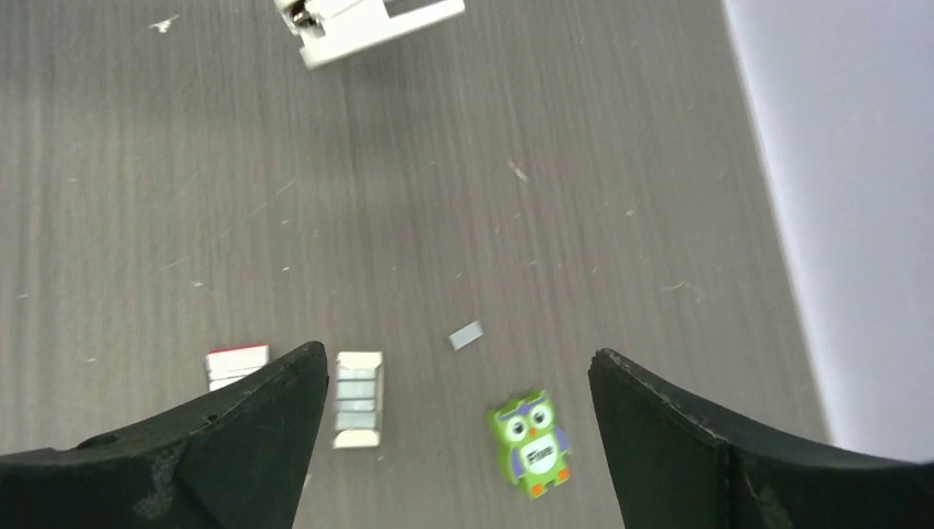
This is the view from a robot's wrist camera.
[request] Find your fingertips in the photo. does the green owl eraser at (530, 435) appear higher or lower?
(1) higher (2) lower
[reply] (2) lower
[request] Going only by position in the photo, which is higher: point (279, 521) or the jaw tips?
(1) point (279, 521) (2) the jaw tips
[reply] (2) the jaw tips
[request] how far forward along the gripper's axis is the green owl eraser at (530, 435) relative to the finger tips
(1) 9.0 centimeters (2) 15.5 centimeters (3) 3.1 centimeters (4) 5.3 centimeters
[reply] (4) 5.3 centimeters
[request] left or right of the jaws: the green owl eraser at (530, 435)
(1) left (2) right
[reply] (2) right
